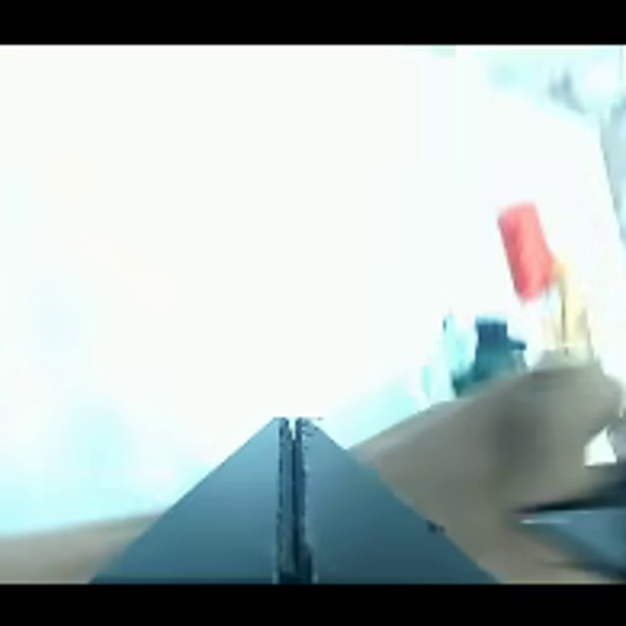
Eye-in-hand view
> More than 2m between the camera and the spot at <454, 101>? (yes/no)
no
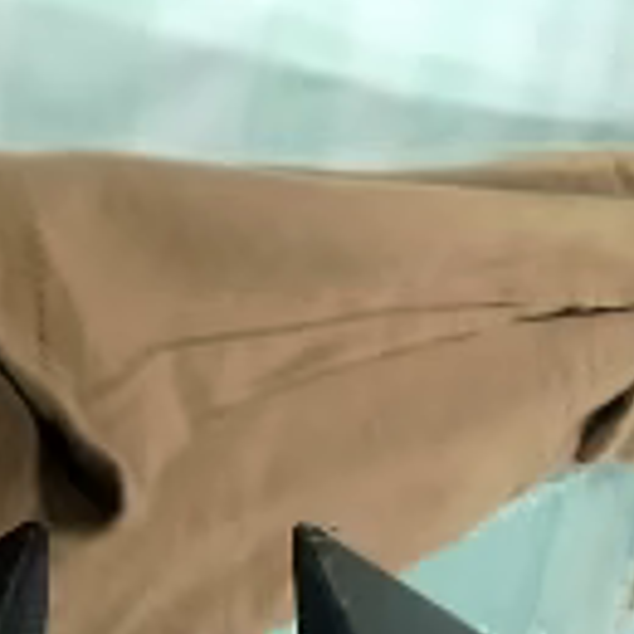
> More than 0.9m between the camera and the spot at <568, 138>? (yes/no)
no
